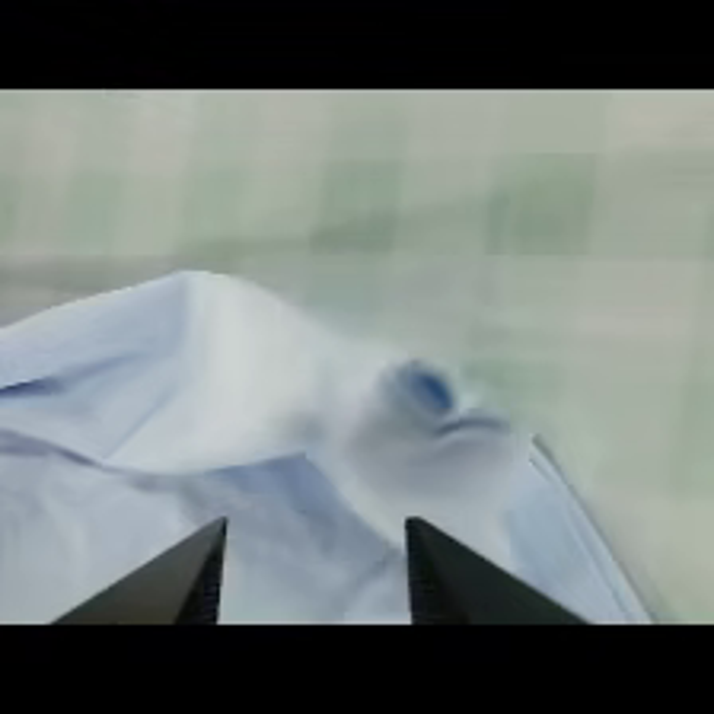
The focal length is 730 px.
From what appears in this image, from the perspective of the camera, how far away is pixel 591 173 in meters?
0.277

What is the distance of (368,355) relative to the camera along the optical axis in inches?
12.41

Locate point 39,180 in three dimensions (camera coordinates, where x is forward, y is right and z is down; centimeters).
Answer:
(42.3, -15.6, -12.5)

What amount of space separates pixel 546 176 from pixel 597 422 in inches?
3.84

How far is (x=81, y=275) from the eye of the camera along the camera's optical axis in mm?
405

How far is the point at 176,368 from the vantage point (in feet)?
1.157

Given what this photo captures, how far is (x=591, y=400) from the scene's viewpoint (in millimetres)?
271

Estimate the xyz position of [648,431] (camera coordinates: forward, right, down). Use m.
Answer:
(0.261, 0.121, 0.013)

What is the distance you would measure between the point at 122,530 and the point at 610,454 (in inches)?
9.00

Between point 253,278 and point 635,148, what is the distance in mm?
170

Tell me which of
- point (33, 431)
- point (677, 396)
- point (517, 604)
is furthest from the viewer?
point (33, 431)

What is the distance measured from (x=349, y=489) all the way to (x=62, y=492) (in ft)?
0.522

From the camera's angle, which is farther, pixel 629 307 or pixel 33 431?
pixel 33 431

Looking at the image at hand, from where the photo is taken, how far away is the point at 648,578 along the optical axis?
0.834ft

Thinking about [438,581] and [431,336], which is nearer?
[438,581]

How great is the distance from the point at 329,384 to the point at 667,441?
0.440ft

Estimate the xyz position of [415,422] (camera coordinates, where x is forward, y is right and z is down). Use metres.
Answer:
(0.304, 0.044, 0.011)

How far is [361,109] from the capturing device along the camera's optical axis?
327 mm

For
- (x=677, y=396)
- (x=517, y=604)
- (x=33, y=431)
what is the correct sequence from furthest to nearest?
(x=33, y=431) → (x=677, y=396) → (x=517, y=604)

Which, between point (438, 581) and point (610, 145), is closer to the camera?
point (438, 581)

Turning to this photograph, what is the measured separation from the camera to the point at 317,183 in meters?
0.335

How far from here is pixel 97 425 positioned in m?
0.369

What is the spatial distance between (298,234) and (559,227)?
0.116 m
